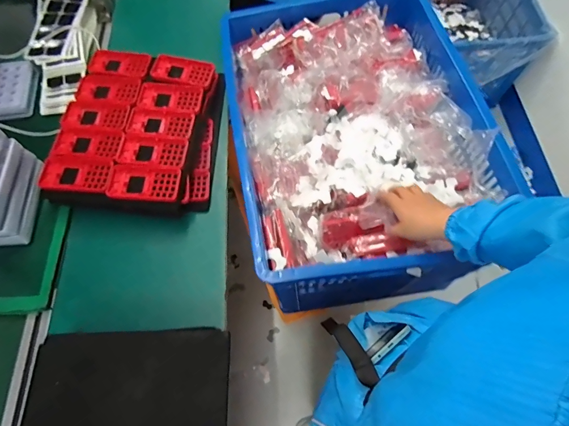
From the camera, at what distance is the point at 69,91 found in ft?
2.343

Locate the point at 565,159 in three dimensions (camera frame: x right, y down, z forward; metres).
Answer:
(1.091, -0.208, 1.300)

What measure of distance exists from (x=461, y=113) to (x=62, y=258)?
0.819 m

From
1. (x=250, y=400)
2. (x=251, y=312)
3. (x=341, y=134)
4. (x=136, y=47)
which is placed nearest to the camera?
(x=341, y=134)

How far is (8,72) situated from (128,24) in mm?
305

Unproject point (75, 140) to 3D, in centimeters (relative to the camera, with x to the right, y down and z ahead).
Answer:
(-39.3, -13.5, 62.8)

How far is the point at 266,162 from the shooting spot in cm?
71.8

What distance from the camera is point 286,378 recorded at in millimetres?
1205

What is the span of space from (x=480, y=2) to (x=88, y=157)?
195.7cm

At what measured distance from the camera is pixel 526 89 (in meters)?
1.433

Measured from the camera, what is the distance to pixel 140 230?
62.5 cm

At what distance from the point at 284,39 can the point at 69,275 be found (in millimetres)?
696

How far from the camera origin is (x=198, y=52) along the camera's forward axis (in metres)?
0.881

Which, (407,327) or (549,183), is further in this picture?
(549,183)

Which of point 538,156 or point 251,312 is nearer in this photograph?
point 251,312

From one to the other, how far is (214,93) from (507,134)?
1.438m

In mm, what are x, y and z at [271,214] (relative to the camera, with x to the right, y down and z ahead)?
(-25, 3, 650)

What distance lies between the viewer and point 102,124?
0.651 meters

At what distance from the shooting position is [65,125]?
2.116 ft

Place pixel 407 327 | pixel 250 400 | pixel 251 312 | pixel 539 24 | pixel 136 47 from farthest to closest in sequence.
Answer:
pixel 539 24, pixel 251 312, pixel 250 400, pixel 136 47, pixel 407 327

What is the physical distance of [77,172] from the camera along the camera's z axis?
2.000 feet

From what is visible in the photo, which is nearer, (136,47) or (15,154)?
(15,154)

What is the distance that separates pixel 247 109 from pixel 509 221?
0.586 metres
